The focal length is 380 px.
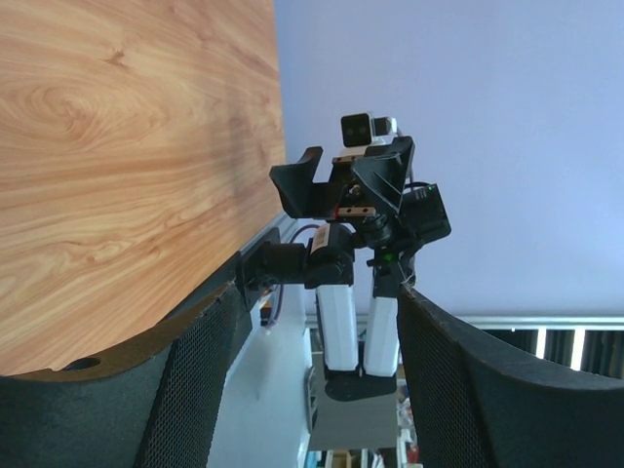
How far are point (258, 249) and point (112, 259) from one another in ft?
0.981

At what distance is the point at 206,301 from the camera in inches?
4.58

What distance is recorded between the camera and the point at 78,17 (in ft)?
0.771

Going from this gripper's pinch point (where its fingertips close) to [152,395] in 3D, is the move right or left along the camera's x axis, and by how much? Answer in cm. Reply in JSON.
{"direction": "left", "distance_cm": 3.0}

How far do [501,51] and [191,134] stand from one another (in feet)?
2.108

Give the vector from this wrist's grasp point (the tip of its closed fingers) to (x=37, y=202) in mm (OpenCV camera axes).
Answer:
(-151, -39, 55)

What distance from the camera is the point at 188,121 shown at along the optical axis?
0.375 m

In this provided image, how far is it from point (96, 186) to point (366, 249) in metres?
0.689

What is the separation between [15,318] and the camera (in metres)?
0.189

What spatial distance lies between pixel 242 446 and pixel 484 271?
62.6cm

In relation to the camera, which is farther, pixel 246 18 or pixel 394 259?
pixel 246 18

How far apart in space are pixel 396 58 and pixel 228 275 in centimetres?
56.3

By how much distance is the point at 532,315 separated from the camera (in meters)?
0.867

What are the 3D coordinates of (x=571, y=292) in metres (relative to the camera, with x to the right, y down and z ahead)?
(0.565, 0.123, 0.839)

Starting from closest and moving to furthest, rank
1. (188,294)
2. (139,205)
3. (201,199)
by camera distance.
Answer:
(139,205) → (188,294) → (201,199)

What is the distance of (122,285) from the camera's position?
272 mm

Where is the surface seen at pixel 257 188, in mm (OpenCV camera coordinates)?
(-95, -75, 595)

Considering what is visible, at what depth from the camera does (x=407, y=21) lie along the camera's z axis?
2.408ft

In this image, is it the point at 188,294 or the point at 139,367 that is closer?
the point at 139,367

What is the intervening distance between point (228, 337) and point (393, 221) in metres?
0.398

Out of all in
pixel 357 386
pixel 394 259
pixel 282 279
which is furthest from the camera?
pixel 357 386

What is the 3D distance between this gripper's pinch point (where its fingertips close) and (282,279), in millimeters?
406

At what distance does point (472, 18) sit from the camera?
71.6 centimetres

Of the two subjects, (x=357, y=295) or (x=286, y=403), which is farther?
(x=357, y=295)

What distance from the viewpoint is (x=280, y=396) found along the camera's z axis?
0.687m

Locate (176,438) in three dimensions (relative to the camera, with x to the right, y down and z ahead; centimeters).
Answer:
(-3.1, 4.5, 8.4)

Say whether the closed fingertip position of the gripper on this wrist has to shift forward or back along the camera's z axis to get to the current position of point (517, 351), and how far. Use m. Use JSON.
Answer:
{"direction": "back", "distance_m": 0.065}
